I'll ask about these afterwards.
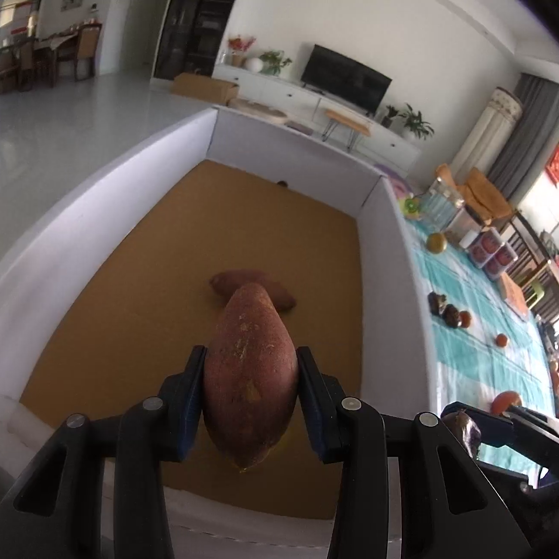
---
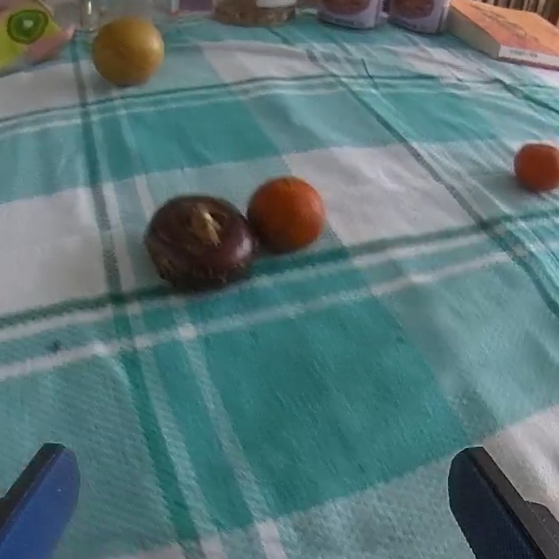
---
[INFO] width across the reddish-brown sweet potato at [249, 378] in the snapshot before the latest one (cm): 3.4
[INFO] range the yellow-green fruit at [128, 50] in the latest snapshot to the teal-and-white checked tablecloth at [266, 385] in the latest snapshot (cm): 23.8
